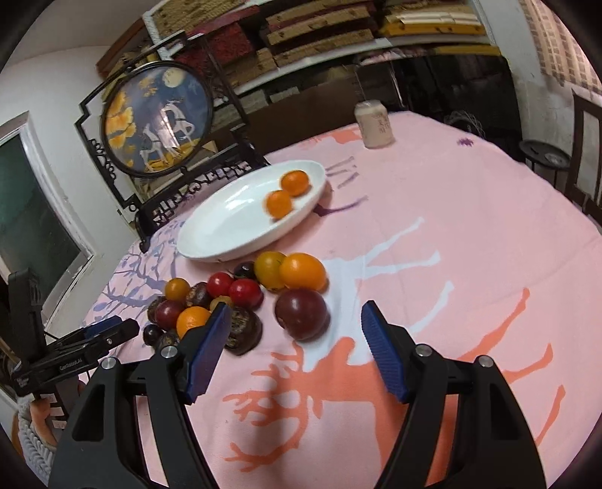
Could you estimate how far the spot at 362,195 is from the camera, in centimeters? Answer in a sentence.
The spot at 362,195 is at a depth of 28.8 cm.

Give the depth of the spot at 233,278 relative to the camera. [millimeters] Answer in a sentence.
The spot at 233,278 sits 236 mm from the camera.

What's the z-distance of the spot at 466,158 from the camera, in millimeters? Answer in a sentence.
The distance between the lens and the spot at 466,158 is 251 mm.

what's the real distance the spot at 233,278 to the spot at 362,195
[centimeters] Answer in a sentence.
The segment joining the spot at 233,278 and the spot at 362,195 has a length of 18.9 cm.

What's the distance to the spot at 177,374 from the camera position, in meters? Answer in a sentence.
The z-distance from the camera to the spot at 177,374 is 0.065 m.

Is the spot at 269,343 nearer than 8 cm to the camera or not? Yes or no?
no

